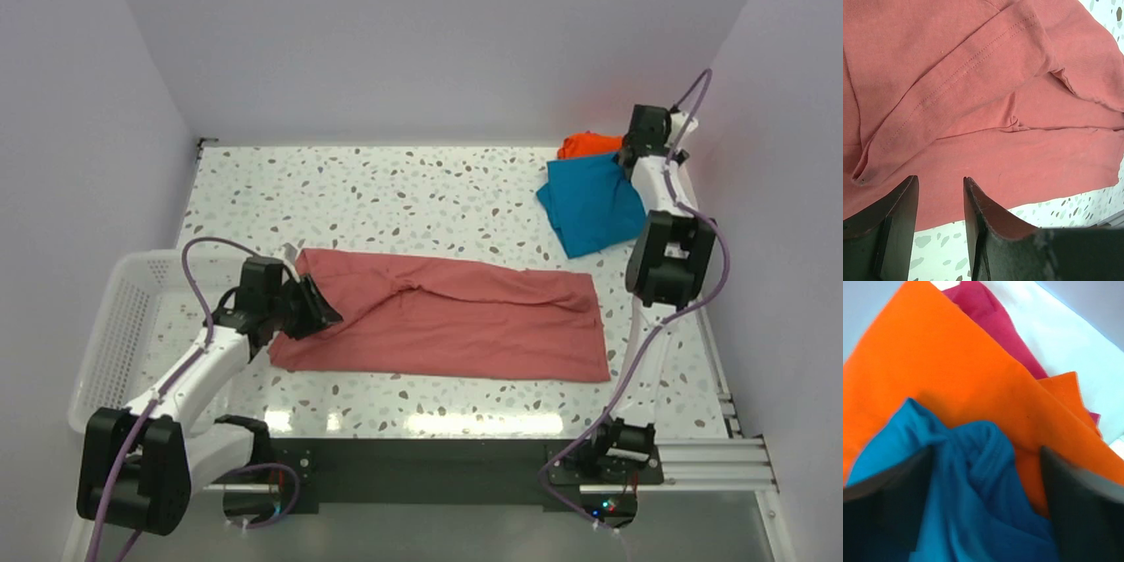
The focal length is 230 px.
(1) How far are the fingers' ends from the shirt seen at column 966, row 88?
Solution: 3.1 inches.
